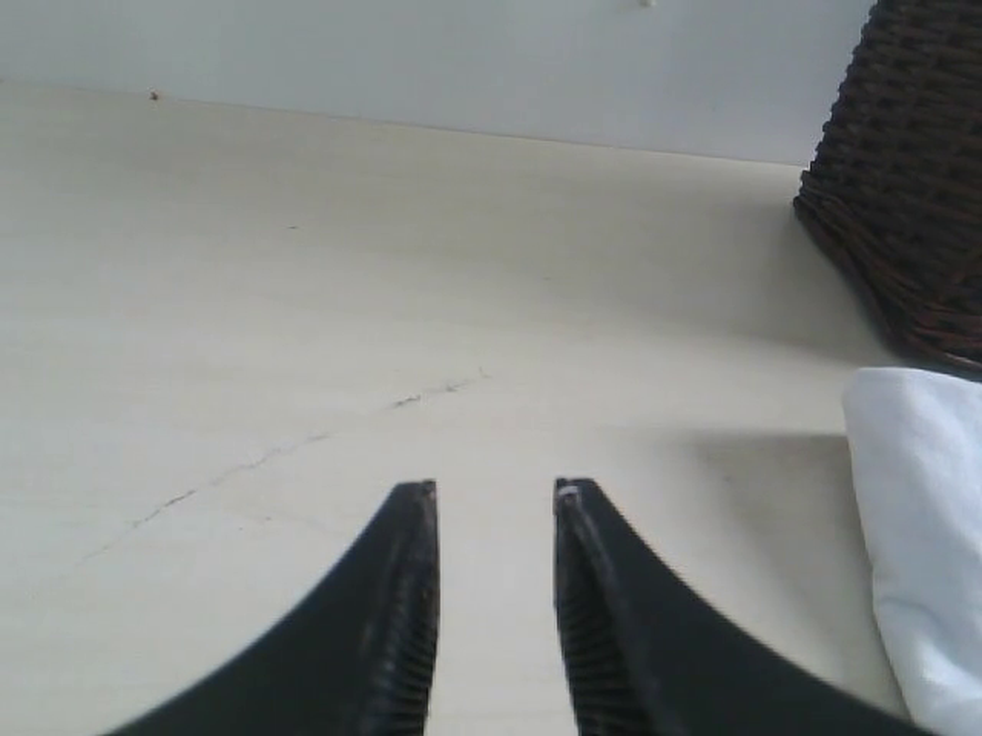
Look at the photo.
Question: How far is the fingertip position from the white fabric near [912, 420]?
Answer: 27.5 centimeters

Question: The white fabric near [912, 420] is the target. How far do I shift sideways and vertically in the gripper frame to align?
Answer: 18.0 centimeters to the right, then 7.8 centimeters down

